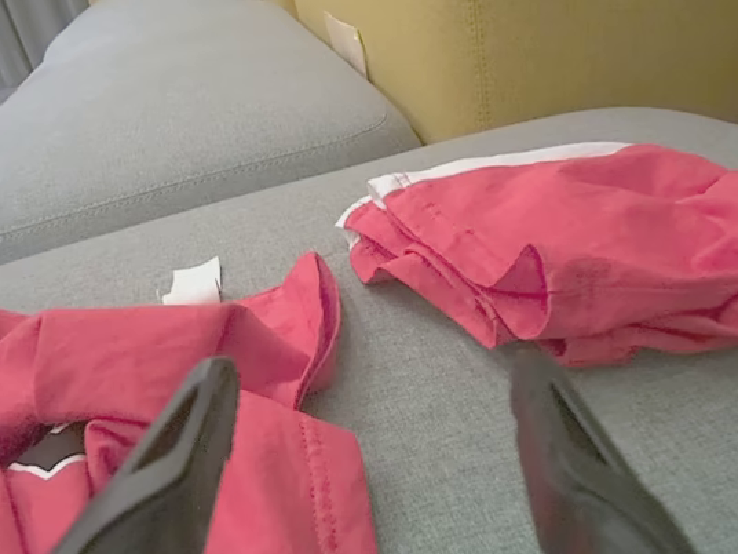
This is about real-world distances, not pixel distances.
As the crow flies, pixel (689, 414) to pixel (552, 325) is 5.5 cm.
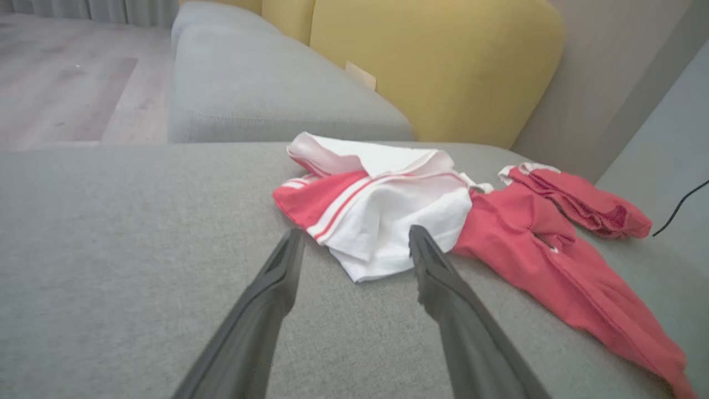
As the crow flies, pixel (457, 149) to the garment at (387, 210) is 36.6 cm.
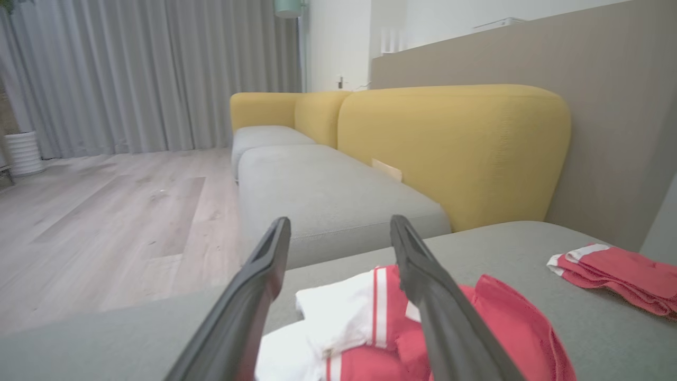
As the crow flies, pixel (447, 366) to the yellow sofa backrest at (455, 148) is 79.7 cm.
